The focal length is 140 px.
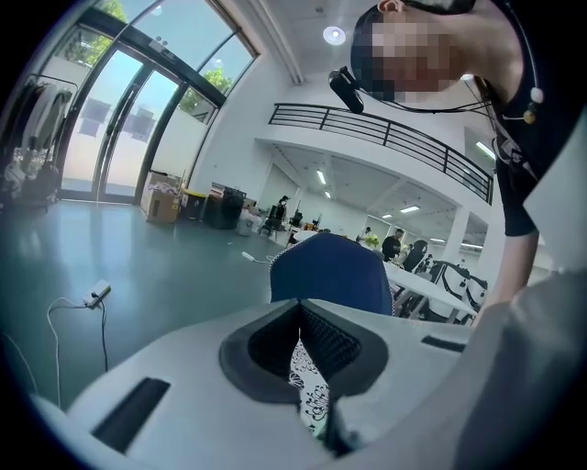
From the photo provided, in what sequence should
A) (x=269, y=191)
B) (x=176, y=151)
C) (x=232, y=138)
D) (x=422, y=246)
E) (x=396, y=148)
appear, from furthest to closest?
(x=269, y=191) → (x=232, y=138) → (x=396, y=148) → (x=176, y=151) → (x=422, y=246)

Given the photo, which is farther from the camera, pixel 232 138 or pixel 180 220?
pixel 232 138

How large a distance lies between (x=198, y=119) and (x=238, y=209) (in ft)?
7.11

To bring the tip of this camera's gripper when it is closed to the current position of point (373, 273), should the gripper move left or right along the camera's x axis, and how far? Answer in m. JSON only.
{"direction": "right", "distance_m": 0.248}

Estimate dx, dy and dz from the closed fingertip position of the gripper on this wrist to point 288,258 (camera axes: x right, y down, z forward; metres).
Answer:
(-0.031, 0.036, 0.355)

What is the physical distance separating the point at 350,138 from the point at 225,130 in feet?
8.87

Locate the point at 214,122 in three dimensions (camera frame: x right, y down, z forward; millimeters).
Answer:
(-1739, -2361, 2253)

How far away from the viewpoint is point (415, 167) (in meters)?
2.07

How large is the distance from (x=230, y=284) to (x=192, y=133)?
302.3 centimetres

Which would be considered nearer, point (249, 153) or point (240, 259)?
point (240, 259)

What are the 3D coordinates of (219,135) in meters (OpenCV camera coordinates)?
(-1.610, -2.069, 2.380)

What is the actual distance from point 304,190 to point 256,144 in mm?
4100

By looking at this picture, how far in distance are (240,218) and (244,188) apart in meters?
1.22

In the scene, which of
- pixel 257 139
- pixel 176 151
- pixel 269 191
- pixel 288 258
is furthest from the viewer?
pixel 269 191

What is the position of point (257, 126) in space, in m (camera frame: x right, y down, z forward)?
(-0.994, -2.788, 3.046)

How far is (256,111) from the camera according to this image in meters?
2.76

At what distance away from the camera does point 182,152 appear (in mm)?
2080

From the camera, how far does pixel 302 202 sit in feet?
24.11

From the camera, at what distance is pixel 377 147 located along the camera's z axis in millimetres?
2302

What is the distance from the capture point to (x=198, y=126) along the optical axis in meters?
2.08

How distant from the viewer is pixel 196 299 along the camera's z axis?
32.67 inches

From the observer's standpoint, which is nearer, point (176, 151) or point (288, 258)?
point (288, 258)

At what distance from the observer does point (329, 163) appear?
11.824 ft

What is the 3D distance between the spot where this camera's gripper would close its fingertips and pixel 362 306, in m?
0.34

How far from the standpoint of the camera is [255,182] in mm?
4032

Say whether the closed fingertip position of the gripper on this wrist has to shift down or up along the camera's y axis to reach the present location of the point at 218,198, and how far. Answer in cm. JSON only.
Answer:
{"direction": "up", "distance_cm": 68.6}

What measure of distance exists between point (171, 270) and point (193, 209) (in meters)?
1.72
